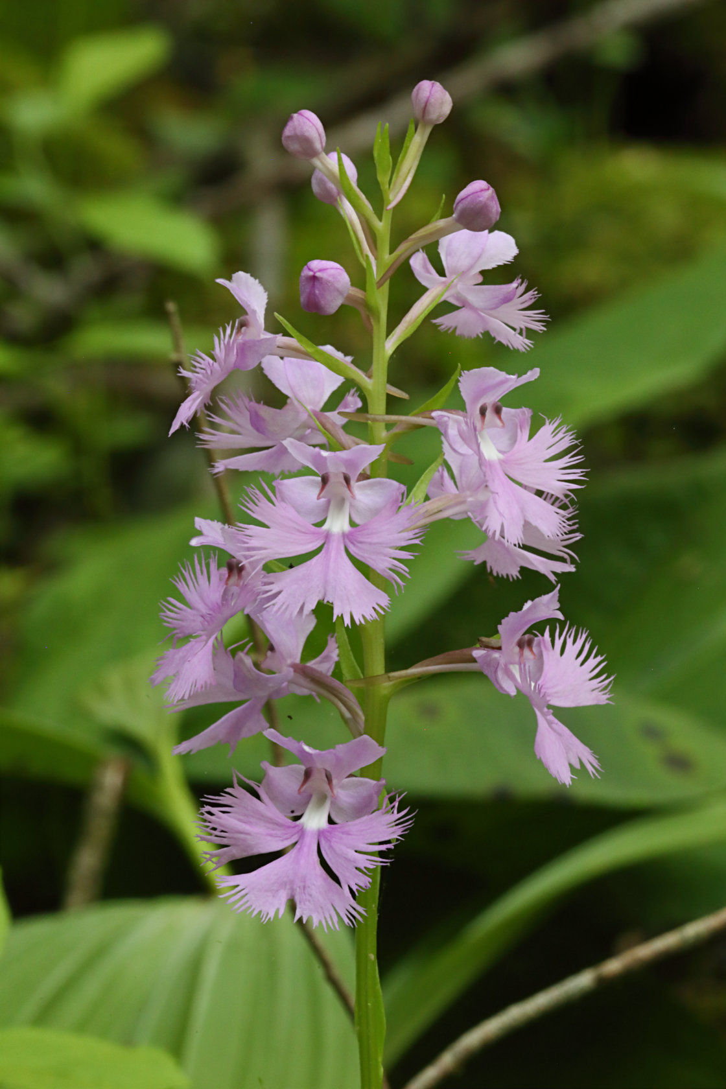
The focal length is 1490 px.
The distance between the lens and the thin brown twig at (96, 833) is 37.5 cm.
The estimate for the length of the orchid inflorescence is 12.8 cm.
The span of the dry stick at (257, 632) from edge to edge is 0.2 cm.
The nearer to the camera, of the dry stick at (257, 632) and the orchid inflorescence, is the orchid inflorescence.
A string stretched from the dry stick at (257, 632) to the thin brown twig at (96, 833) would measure 13.1 cm.
